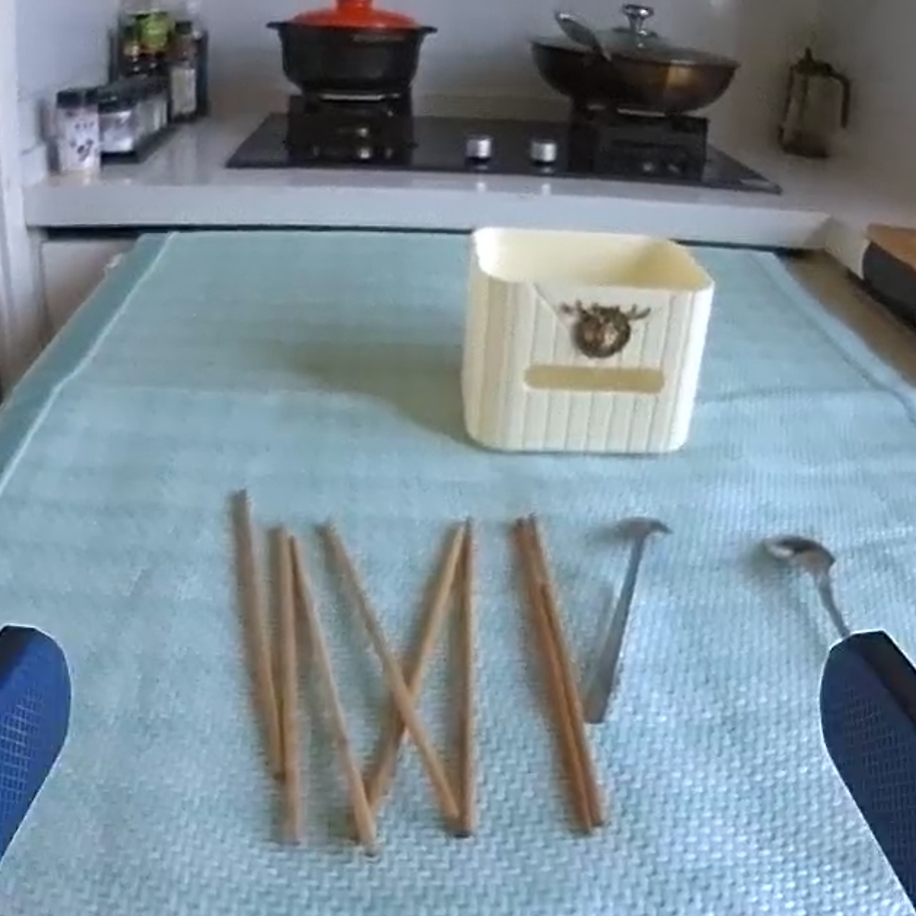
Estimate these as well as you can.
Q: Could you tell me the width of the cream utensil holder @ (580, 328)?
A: approximately 163 millimetres
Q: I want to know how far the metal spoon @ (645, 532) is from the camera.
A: approximately 535 millimetres
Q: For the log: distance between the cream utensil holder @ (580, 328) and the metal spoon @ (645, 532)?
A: approximately 141 millimetres
